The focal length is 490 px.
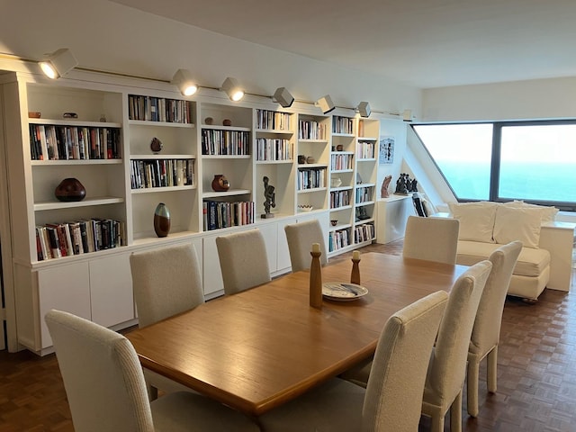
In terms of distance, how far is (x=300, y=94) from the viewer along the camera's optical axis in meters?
5.63

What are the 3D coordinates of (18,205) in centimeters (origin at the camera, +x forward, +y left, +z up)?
(337, 187, 7)

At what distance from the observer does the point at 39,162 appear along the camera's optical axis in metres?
3.31

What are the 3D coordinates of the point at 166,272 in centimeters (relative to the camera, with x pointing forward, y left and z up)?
(252, 63, -29)

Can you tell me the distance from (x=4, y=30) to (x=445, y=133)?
7.25 metres

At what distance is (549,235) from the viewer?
5.16 meters

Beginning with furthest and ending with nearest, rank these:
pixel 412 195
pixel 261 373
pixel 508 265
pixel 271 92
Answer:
pixel 412 195 > pixel 271 92 > pixel 508 265 > pixel 261 373

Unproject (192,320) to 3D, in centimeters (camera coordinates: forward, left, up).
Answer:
(226, 45, -49)

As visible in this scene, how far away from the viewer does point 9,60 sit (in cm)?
309

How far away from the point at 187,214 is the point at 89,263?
46.4 inches

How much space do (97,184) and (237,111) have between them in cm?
169

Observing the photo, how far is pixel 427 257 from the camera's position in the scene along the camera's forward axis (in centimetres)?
375

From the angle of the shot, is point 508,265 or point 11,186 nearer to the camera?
point 508,265

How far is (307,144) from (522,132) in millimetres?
3992

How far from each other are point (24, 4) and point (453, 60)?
454 cm

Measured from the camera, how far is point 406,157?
8.56 metres

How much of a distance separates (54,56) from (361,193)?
15.7 feet

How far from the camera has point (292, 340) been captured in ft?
6.67

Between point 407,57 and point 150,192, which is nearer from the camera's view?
point 150,192

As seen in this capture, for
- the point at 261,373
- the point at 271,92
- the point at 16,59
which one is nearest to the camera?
the point at 261,373

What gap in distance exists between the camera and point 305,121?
613 centimetres

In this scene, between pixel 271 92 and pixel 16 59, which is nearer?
pixel 16 59

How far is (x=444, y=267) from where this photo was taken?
329 centimetres
